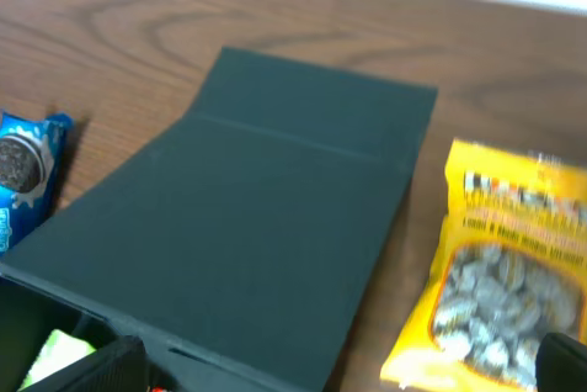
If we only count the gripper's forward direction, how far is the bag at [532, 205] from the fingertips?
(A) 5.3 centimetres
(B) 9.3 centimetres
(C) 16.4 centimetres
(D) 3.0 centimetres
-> C
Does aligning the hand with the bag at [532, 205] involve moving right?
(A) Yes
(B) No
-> A
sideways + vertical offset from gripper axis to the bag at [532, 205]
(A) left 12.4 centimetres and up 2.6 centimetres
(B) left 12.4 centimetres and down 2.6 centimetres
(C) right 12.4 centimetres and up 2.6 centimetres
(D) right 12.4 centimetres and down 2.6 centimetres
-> D
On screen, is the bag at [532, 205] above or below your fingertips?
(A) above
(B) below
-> A
